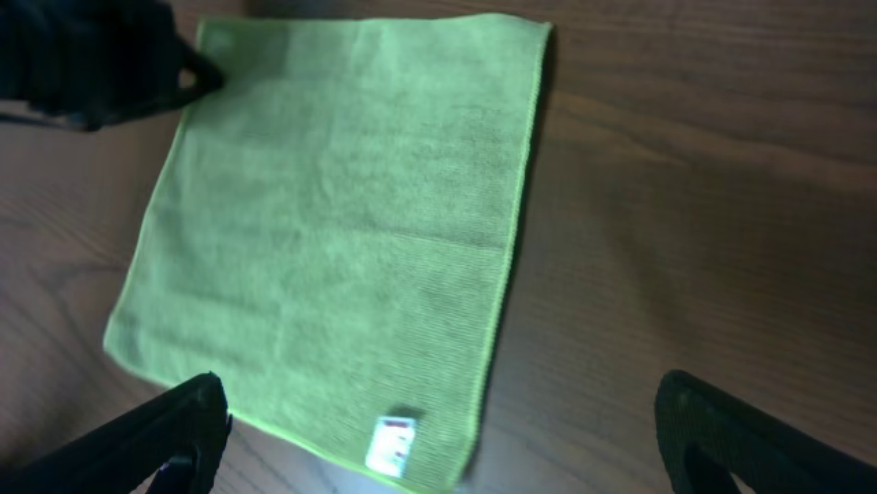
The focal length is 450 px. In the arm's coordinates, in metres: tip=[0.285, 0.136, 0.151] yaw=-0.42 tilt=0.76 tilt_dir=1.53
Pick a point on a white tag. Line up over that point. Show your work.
White tag: at (393, 430)
Where the gripper would land: (536, 383)
Error right in the image ≈ -0.084 m
Error up in the image ≈ -0.028 m
Image right, in the arm's axes = (cos(yaw), sin(yaw)) = (cos(-0.42), sin(-0.42)) = (0.913, -0.408)
Image up, in the arm's axes = (-sin(yaw), cos(yaw)) = (0.408, 0.913)
Move = error right × image right + error up × image up = -0.084 × (0.913, -0.408) + (-0.028) × (0.408, 0.913) = (-0.088, 0.009) m
Target = tip + move = (0.285, 0.136) + (-0.088, 0.009) = (0.197, 0.145) m
Length of the move = √((-0.088)² + 0.009²) = 0.088 m
Lined up before the move (within 0.02 m)? 0.088 ≥ 0.02, so no
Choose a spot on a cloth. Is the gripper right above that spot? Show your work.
Cloth: at (315, 283)
Where the gripper would land: (536, 383)
Error right in the image ≈ -0.144 m
Error up in the image ≈ 0.063 m
Image right, in the arm's axes = (cos(yaw), sin(yaw)) = (cos(-0.42), sin(-0.42)) = (0.913, -0.408)
Image up, in the arm's axes = (-sin(yaw), cos(yaw)) = (0.408, 0.913)
Move = error right × image right + error up × image up = -0.144 × (0.913, -0.408) + 0.063 × (0.408, 0.913) = (-0.106, 0.116) m
Target = tip + move = (0.285, 0.136) + (-0.106, 0.116) = (0.179, 0.252) m
Length of the move = √((-0.106)² + 0.116²) = 0.157 m
Lined up (within 0.02 m)? 0.157 ≥ 0.02, so no
